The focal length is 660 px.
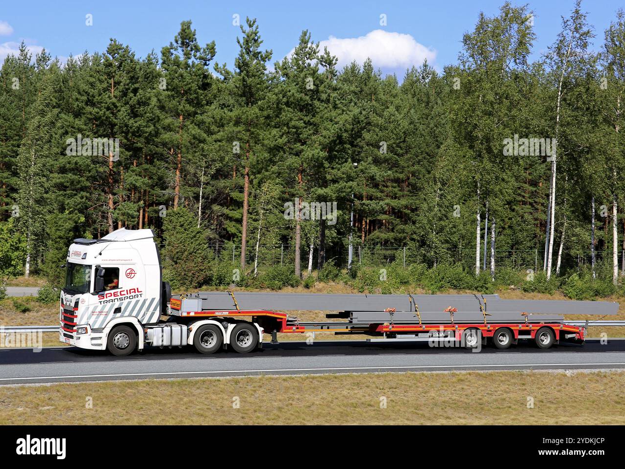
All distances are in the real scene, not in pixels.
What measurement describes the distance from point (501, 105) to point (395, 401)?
106ft

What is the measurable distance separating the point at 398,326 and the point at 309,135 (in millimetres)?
23780

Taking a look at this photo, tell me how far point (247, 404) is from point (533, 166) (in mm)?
57030

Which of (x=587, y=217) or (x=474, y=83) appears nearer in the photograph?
(x=474, y=83)

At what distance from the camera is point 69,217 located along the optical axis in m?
40.5

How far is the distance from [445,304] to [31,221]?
38680mm

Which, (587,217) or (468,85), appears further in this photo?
(587,217)

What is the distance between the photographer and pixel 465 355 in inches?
901

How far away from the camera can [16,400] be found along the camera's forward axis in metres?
15.2

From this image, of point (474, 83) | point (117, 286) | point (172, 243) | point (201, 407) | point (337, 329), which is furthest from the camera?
point (474, 83)

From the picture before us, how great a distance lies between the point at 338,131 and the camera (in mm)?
43912

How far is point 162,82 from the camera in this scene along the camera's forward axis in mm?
49400

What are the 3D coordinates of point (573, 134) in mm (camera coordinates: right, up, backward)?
(17272, 6627, -43465)

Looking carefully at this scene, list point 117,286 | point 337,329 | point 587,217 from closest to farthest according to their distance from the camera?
1. point 117,286
2. point 337,329
3. point 587,217

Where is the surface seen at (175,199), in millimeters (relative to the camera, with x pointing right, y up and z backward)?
(-10140, 2553, -48466)

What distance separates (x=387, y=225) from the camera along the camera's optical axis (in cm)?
6665

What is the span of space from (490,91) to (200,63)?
21.0 m

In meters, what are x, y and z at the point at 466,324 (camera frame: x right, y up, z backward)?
(5.70, -3.33, -24.33)

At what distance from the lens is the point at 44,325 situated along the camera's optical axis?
2767cm

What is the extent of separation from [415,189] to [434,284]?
22855 mm

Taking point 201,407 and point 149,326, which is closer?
point 201,407

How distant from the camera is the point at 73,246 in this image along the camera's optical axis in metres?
21.2

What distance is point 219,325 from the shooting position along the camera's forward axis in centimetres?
2171
